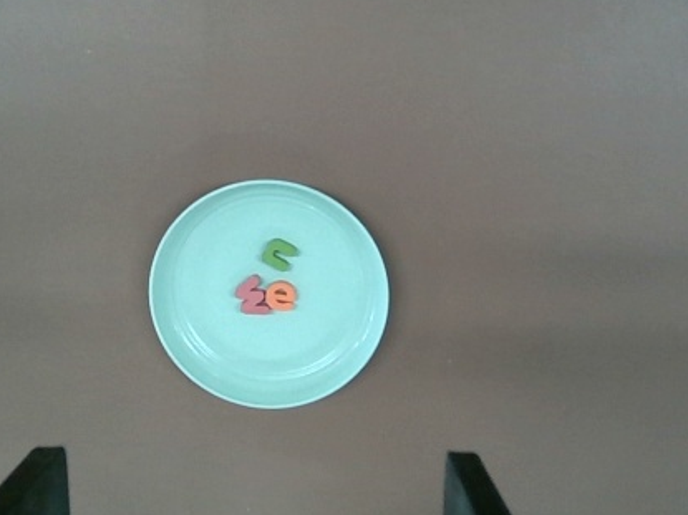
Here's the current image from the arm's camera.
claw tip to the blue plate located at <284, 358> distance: 402 mm
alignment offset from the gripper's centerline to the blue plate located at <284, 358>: 3 mm to the left; 96 mm down
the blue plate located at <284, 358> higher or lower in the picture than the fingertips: higher
